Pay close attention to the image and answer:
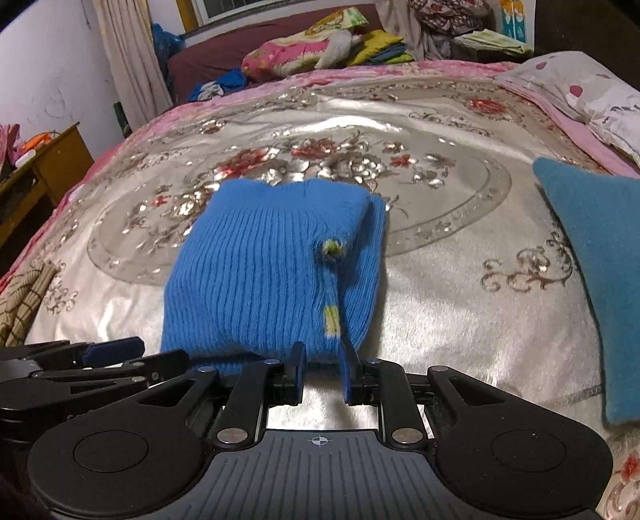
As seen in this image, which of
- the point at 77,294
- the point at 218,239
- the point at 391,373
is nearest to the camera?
the point at 391,373

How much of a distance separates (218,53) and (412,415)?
7.795 feet

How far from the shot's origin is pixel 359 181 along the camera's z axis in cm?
37.9

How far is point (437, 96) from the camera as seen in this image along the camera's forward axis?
583mm

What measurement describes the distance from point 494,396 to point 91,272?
48.3cm

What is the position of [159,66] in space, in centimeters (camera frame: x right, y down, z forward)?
(-124.5, -162.4, 163.7)

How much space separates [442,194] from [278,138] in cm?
34.3

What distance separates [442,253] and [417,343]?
97 millimetres

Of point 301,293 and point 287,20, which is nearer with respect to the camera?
point 301,293

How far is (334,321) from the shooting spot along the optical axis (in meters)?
0.180

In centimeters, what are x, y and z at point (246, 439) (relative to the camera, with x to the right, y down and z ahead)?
(-1.5, 3.3, 5.3)

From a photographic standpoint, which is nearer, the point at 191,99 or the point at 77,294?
the point at 77,294

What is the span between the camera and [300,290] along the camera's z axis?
0.195 m

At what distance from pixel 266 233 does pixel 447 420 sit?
196 millimetres

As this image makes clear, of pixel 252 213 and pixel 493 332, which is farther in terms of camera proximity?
pixel 252 213

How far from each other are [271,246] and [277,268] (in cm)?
2.0

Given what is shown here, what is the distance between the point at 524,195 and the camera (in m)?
0.299

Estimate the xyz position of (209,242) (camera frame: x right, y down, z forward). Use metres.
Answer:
(-0.093, -0.028, 0.238)

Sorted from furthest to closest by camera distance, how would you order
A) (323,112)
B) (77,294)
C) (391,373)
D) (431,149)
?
(323,112) > (431,149) > (77,294) > (391,373)

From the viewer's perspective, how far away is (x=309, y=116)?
22.02 inches

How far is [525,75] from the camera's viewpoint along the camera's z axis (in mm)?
517

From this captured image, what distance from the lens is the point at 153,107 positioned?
5.803ft

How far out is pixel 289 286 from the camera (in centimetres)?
19.9
